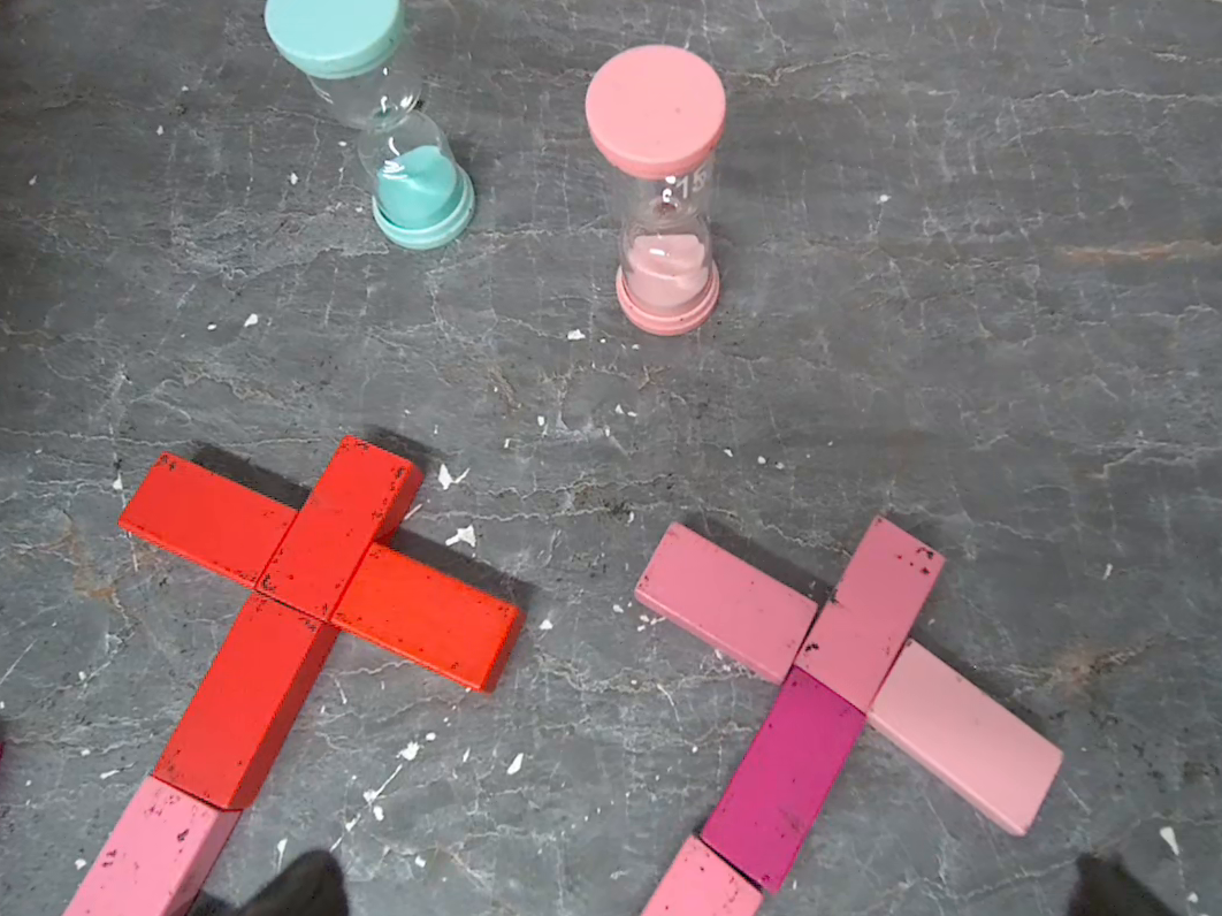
The magenta brick at (785, 780) is roughly 2.9 cm across.
Relative to the camera, the red cross at (323, 571) sits at a depth of 27.2 cm.
The light pink cross at (848, 644) and the magenta brick at (785, 780) are 4.6 cm apart.
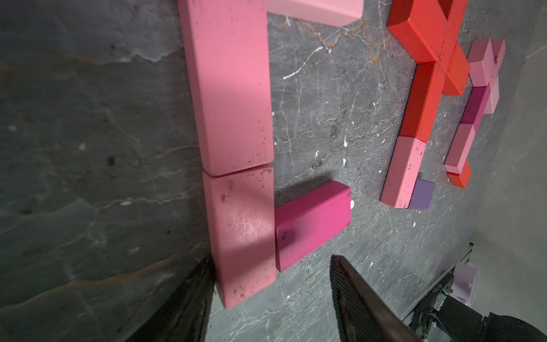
The magenta foot block at (310, 222) is roughly 3.3 cm across.
Relative to the camera, the magenta foot block at (310, 222) sits at a depth of 10.9 cm.
